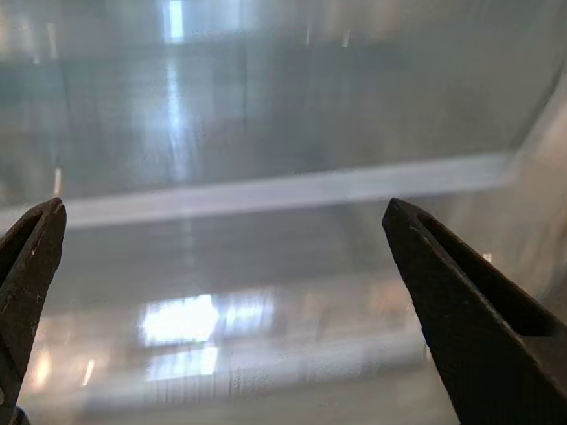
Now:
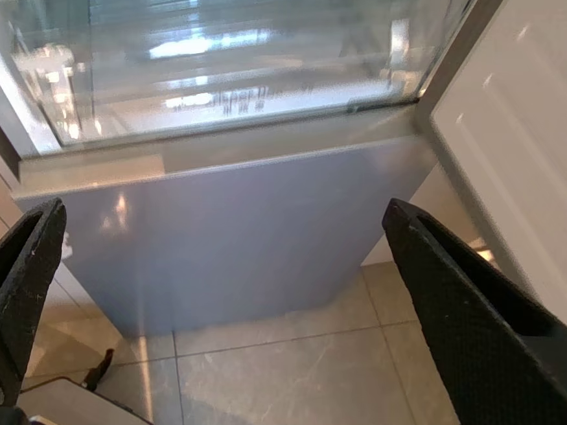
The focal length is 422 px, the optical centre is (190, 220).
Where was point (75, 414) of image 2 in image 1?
out of view
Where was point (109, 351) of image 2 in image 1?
out of view
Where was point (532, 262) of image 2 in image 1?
out of view
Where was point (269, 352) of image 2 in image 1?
out of view
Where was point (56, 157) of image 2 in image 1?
out of view
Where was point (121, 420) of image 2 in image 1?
out of view
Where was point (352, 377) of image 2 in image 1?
out of view
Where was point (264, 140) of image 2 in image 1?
[236, 402]
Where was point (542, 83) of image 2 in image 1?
out of view
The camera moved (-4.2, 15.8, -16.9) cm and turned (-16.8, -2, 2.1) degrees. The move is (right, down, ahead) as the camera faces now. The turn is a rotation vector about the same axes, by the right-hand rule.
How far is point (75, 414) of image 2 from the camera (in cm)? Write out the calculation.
Match in image 1: out of view, so can't triangulate
Depth by eye ≈ 90.5 cm
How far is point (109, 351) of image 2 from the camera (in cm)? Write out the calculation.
Match in image 1: out of view, so can't triangulate
Depth by eye ≈ 122.7 cm
